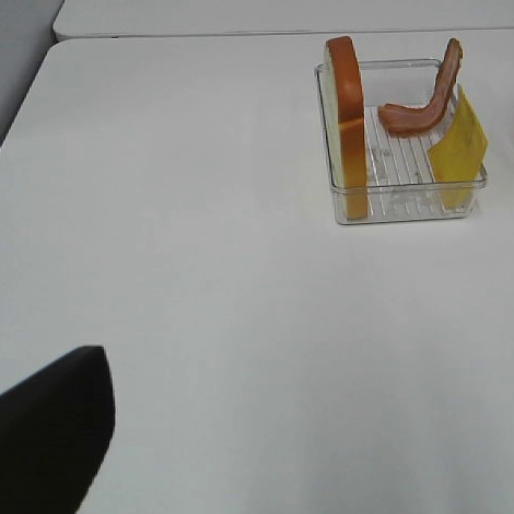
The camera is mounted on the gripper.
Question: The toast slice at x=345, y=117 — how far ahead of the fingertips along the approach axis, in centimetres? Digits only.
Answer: 31.9

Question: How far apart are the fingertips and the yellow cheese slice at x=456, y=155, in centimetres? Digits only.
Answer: 41.1

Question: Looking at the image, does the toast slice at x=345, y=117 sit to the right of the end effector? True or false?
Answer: true

